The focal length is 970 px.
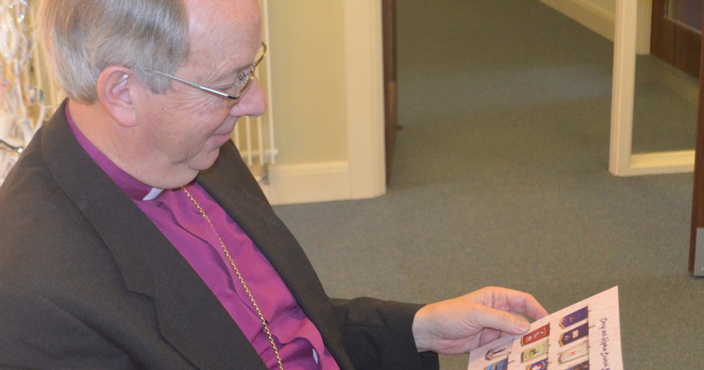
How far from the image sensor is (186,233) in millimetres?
1375

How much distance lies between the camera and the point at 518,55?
21.7ft

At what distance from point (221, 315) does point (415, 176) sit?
130 inches

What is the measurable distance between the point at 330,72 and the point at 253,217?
2.66 metres

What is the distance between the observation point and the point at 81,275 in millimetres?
1122

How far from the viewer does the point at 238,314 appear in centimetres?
136

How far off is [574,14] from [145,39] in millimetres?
6799

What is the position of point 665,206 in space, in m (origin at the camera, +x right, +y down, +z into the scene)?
(1.30, 0.09, 4.00)

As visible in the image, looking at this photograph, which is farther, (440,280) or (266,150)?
(266,150)

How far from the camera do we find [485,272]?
3481mm

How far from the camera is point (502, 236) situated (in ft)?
12.4

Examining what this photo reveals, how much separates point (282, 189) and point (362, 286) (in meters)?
0.96

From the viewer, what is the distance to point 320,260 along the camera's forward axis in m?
3.65

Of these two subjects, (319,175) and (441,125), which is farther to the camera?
(441,125)

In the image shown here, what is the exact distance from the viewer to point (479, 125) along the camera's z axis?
5.20 metres

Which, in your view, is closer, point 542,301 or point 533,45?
point 542,301

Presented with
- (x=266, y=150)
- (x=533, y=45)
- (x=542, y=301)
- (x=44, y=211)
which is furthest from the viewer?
(x=533, y=45)

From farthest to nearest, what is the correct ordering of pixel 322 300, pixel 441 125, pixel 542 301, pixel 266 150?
pixel 441 125 → pixel 266 150 → pixel 542 301 → pixel 322 300

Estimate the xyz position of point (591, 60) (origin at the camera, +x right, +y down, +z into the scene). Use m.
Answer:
(1.58, -0.82, 6.40)

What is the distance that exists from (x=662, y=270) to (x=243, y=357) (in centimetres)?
250

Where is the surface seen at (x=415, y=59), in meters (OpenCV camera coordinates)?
(0.43, -0.86, 6.66)

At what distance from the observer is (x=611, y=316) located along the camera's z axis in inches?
49.0

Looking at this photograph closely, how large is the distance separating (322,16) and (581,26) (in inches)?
150
